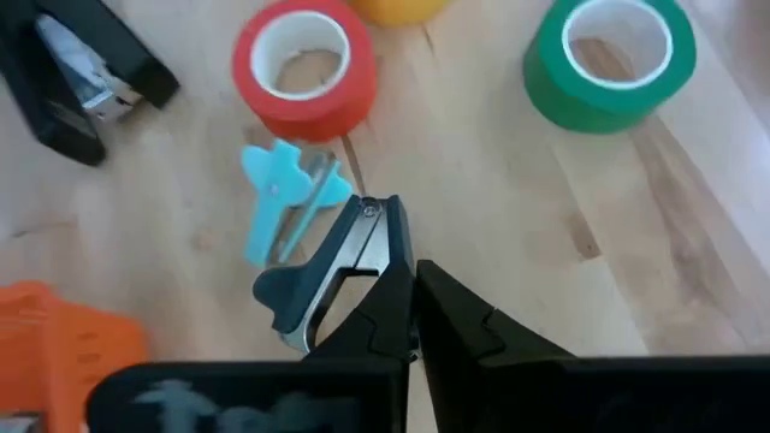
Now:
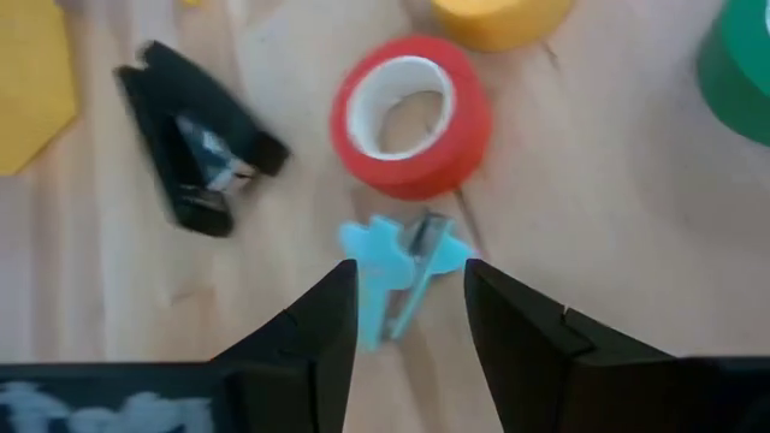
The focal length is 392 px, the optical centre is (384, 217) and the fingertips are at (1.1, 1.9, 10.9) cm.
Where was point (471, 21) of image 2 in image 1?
out of view
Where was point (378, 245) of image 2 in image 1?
[280, 166]
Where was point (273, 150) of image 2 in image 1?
[162, 81]
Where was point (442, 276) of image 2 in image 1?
[325, 209]
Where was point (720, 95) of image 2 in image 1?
[537, 91]
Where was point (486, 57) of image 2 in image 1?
[377, 29]
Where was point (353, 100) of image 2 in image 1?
[257, 41]
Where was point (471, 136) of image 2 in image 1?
[362, 89]
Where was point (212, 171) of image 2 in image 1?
[87, 90]
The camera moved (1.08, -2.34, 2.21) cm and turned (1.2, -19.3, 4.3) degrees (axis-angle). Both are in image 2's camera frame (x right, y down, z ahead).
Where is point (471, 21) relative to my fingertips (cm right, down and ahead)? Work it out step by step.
Same point in image 1: out of view, so can't triangulate
Depth by eye ≈ 14.9 cm
Right of the camera = (x - centre x) · depth / focal length = (471 - 384) · 14.9 / 392 = 3.3 cm
Down from the camera = (y - centre y) · depth / focal length = (21 - 217) · 14.9 / 392 = -7.5 cm
Offset = (right, down, depth) - fingertips = (3.3, -7.5, 14.9) - (1.1, 1.9, 10.9) = (2.2, -9.4, 4.0) cm
Between the fingers? no
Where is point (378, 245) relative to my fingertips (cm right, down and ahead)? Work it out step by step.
Same point in image 1: (280, 166)
Lens distortion: small
With the camera's turn undone = (280, 166) rotated by (-1.2, 19.3, -4.3) degrees = (411, 179)
Shift in y = 179 - 245 = -66 px
Pixels from centre = 179 - 217 = -38 px
Depth = (focal length · move down - pixels from centre · move ahead) / shift = (392 · (-2.34) - (-38) · 2.21) / (-66) = (-917.28 - (-83.98)) / (-66) = -833.3 / (-66) = 12.6 cm
Right of the camera = (x - centre x) · depth / focal length = (378 - 384) · 12.6 / 392 = -0.2 cm
Down from the camera = (y - centre y) · depth / focal length = (245 - 217) · 12.6 / 392 = 0.9 cm
Offset = (right, down, depth) - fingertips = (-0.2, 0.9, 12.6) - (1.1, 1.9, 10.9) = (-1.3, -1.0, 1.7) cm
Between the fingers? no
